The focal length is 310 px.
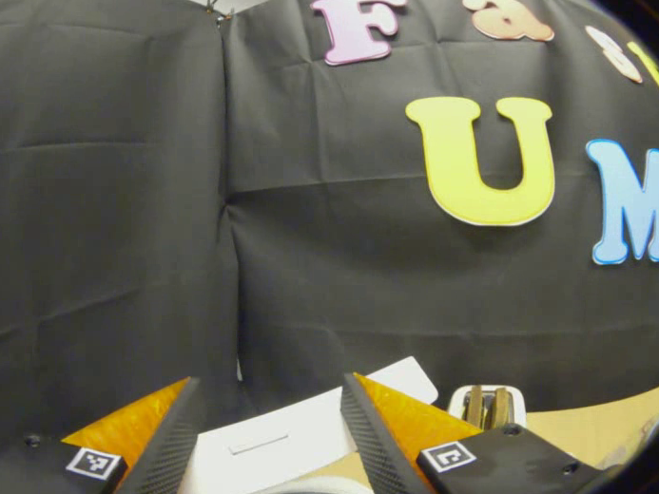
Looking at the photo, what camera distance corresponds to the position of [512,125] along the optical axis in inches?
21.45

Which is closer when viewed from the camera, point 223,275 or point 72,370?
point 72,370

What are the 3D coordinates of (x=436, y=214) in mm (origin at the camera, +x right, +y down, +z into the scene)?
(242, -81, 646)

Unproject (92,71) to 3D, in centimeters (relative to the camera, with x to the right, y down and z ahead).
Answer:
(-54.1, -50.4, 44.7)

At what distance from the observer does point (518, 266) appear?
1.891 ft

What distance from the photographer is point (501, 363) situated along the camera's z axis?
1.968 feet

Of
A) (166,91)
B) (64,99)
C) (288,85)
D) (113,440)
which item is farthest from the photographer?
(288,85)

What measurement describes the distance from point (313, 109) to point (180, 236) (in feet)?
1.737

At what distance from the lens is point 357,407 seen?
0.399ft

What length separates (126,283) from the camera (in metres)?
0.578

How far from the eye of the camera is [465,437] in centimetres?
8.0

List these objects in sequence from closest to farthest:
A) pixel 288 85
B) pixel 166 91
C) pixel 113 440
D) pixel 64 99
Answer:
pixel 113 440 < pixel 64 99 < pixel 166 91 < pixel 288 85

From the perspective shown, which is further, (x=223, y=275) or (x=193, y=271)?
(x=223, y=275)

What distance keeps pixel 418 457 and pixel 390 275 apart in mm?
636

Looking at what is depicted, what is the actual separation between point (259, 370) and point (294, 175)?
681 millimetres

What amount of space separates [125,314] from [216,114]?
0.722 m

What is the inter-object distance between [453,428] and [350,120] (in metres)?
0.756

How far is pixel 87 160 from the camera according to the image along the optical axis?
48.2cm

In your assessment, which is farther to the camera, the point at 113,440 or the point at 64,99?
the point at 64,99

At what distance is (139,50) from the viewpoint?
1.818 ft

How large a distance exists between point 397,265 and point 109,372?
28.88 inches

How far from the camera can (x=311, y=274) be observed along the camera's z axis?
77.1 cm

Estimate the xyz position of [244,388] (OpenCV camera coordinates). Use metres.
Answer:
(-0.267, 0.550, 0.902)
